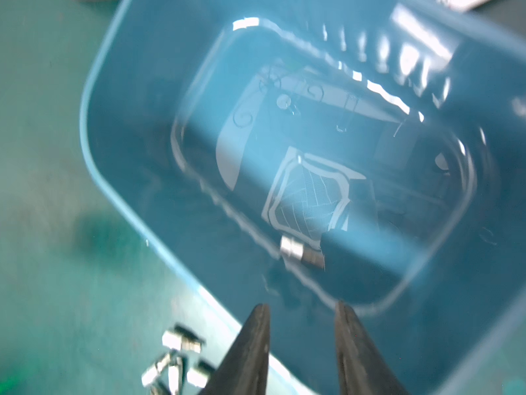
With respect to the fingers, the blue storage box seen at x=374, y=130 is located on the right.
Relative to where the jaws point in the wrist view, the blue storage box is 5.5 cm up.
The along-axis distance from the fingertips to the blue storage box works out to 9.7 cm.
